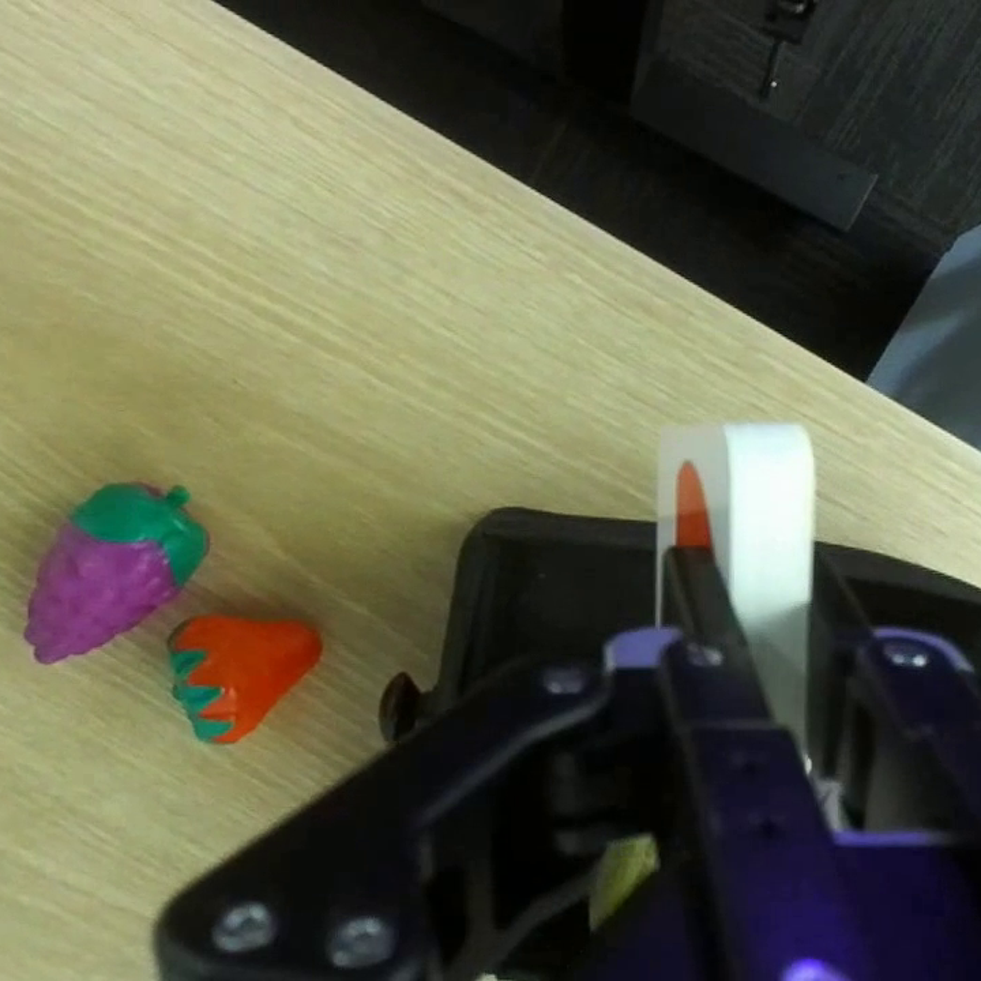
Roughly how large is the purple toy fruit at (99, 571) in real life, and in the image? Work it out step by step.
Physical size: about 6.9 cm
Opposite edges: (25, 630), (186, 504)
Apparent size = sqrt((186 - 25)^2 + (630 - 504)^2) = 204 px
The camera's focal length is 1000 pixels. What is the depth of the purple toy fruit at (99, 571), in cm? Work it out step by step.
Depth = focal length * physical size / apparent size = 1000 * 6.9 / 204 = 33.8 cm
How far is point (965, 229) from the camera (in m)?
1.166
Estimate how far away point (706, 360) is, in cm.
36.3
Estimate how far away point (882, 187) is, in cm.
116.4
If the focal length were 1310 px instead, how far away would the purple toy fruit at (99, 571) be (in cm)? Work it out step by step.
Depth = focal length * physical size / apparent size = 1310 * 6.9 / 204 = 44.3 cm
